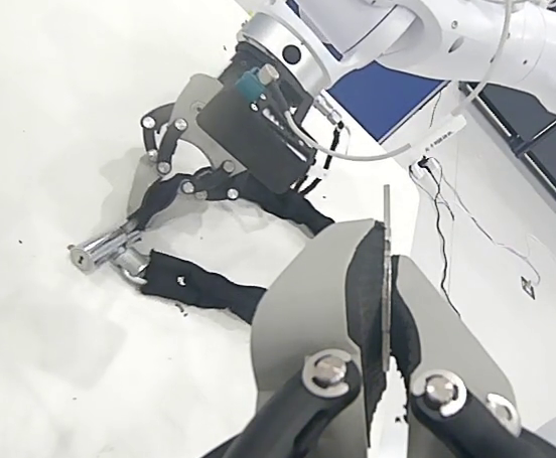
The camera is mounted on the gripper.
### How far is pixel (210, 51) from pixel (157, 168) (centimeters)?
That's roughly 31 cm.

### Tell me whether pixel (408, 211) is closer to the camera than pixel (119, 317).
no

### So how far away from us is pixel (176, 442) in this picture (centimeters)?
About 32 cm.

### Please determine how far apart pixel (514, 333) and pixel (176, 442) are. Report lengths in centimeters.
Around 226 cm, point to point.

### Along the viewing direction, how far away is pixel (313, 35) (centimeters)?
Roughly 39 cm from the viewpoint.

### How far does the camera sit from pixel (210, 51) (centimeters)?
About 64 cm from the camera.

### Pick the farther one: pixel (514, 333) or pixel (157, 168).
I'd go with pixel (514, 333).

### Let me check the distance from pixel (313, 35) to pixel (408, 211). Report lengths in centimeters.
Just about 39 cm.

